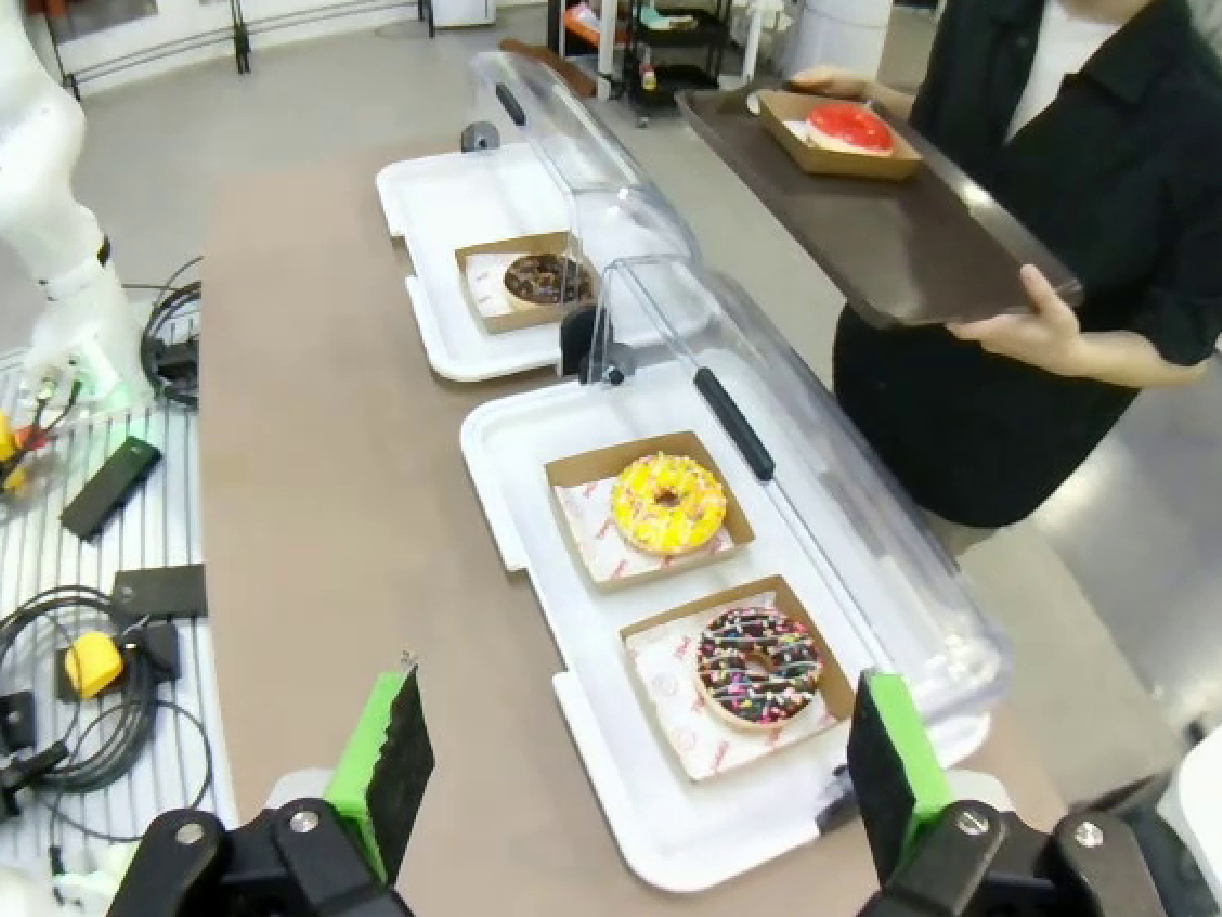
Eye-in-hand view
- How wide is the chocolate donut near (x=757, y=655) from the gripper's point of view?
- about 9.1 cm
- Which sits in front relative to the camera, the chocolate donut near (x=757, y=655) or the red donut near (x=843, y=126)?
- the chocolate donut
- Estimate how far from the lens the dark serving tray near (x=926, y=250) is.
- about 62.7 cm
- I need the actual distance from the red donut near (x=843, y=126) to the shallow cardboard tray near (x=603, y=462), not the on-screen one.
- about 41.8 cm
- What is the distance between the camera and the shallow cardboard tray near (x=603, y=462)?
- about 68.4 cm
